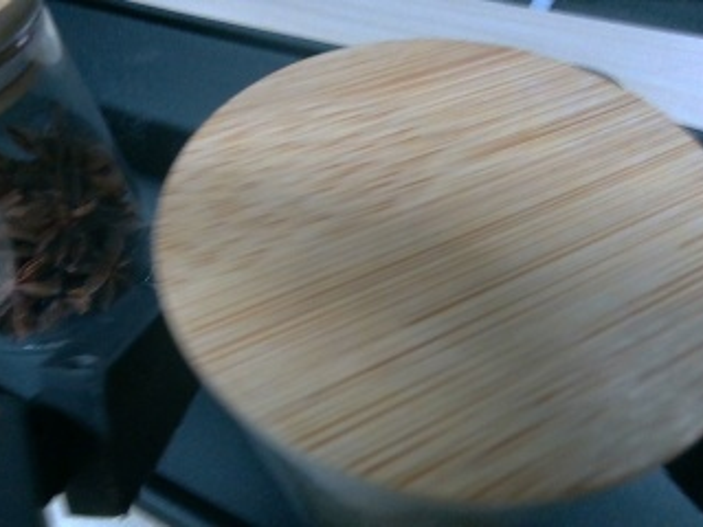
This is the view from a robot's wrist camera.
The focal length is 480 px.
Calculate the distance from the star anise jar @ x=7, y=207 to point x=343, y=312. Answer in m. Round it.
0.09 metres.
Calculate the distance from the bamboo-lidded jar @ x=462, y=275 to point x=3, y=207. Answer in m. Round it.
0.11 metres.
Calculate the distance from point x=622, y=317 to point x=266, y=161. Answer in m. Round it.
0.06 metres.
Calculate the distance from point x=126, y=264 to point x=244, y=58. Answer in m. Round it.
0.14 metres.
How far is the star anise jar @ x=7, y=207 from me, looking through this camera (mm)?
111 millimetres.
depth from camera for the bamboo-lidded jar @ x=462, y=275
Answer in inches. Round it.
3 inches.
